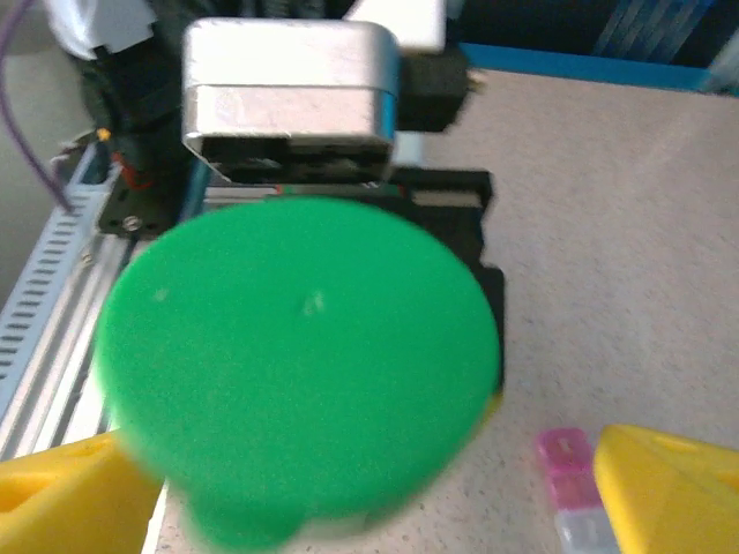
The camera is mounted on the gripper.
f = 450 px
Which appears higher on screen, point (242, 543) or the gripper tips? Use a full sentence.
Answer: The gripper tips are higher in the picture.
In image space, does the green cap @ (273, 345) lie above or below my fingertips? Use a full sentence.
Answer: In the image, the green cap @ (273, 345) is above the fingertips.
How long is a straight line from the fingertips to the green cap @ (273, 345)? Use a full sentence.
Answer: The distance separating the green cap @ (273, 345) from the fingertips is 56 mm.
